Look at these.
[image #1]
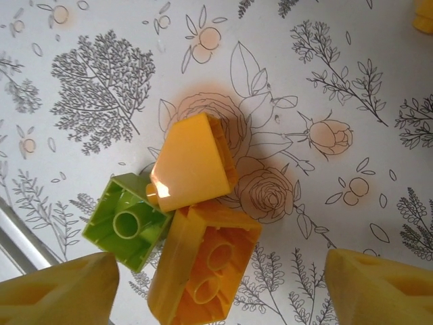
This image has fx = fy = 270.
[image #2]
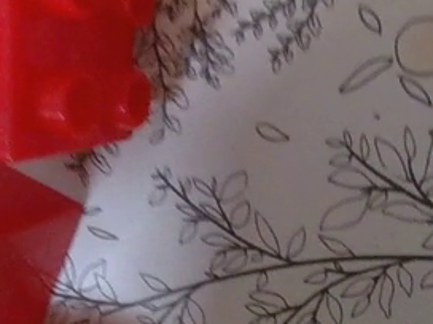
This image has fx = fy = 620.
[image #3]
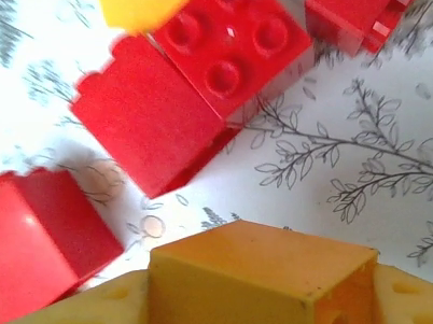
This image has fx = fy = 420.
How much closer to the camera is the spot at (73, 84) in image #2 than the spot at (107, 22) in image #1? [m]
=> 0.046 m
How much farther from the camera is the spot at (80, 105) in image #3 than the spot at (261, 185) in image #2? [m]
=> 0.022 m
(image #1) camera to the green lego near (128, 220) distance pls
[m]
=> 0.121 m
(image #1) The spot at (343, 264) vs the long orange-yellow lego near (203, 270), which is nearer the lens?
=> the spot at (343, 264)
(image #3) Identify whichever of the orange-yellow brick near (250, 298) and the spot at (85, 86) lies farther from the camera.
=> the spot at (85, 86)
